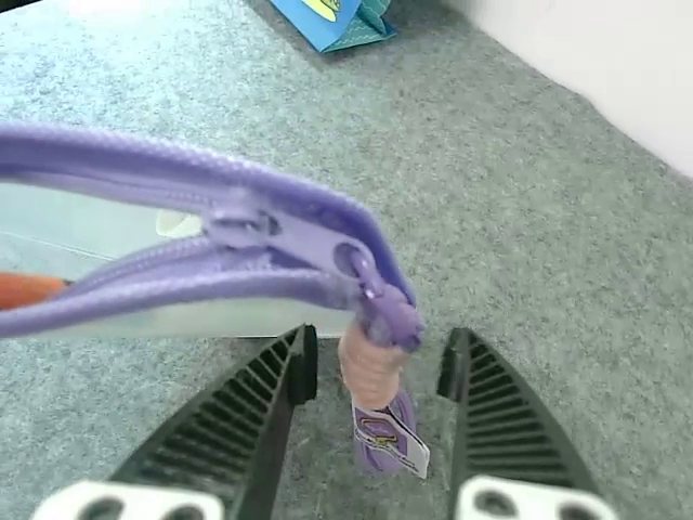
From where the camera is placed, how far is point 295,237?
96 mm

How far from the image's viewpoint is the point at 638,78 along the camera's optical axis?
37.0cm

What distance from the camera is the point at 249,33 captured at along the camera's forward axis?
44.1 cm

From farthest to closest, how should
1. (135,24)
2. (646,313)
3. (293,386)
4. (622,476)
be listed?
1. (135,24)
2. (646,313)
3. (622,476)
4. (293,386)

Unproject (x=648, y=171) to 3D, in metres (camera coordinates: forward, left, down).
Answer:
(0.383, -0.227, -0.069)

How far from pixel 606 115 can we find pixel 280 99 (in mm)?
269

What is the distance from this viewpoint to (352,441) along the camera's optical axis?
0.26m

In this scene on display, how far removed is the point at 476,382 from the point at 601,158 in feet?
1.12

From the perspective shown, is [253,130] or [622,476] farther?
[253,130]

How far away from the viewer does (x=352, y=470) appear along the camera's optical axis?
25.6cm

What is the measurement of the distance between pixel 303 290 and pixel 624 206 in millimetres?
341

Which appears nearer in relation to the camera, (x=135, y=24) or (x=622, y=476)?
(x=622, y=476)

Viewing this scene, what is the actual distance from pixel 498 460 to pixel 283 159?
312mm

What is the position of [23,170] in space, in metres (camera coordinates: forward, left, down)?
(0.100, 0.069, -0.018)

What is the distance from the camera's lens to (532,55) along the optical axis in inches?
16.88

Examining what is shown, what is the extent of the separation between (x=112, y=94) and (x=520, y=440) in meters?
0.41

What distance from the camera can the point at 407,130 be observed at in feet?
1.28

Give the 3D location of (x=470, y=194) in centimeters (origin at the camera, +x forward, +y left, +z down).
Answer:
(35.8, -8.3, -4.8)

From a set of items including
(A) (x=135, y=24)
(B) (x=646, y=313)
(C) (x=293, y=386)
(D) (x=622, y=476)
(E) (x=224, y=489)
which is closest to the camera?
(E) (x=224, y=489)

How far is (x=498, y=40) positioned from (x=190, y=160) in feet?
1.42

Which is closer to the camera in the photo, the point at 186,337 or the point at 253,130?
the point at 186,337

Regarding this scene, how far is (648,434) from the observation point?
27.5 centimetres

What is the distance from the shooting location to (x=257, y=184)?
0.296ft
